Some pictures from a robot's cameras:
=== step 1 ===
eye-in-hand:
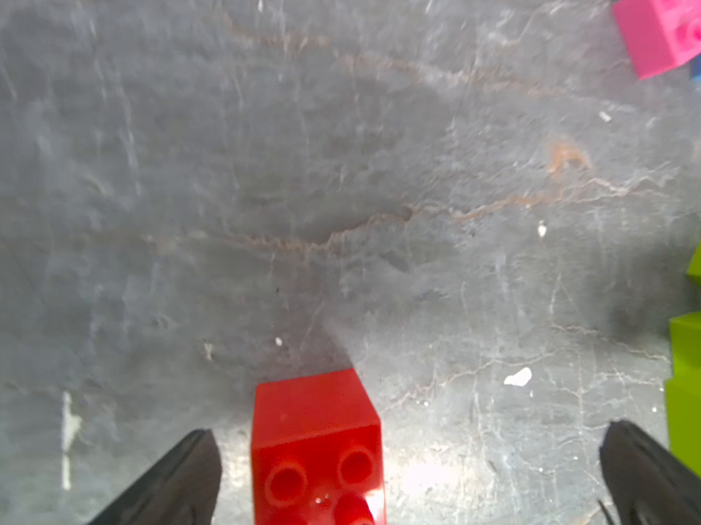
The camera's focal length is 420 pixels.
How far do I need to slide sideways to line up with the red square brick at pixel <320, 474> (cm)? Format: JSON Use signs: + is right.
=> {"right_cm": -2.1}
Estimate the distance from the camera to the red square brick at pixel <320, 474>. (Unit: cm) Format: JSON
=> {"value_cm": 10.2}
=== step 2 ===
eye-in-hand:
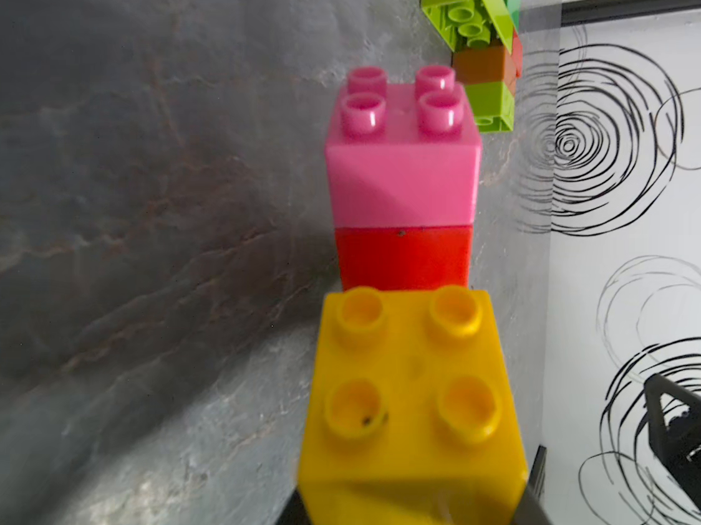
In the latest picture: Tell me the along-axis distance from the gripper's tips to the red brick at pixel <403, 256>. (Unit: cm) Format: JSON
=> {"value_cm": 2.4}
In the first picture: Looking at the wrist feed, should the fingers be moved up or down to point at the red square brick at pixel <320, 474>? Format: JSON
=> {"value": "down"}
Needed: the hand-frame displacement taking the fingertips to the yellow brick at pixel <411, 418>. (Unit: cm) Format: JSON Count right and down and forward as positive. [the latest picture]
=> {"right_cm": 0.1, "down_cm": -3.0, "forward_cm": -1.6}
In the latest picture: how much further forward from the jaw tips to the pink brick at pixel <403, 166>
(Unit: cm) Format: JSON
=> {"value_cm": 2.2}
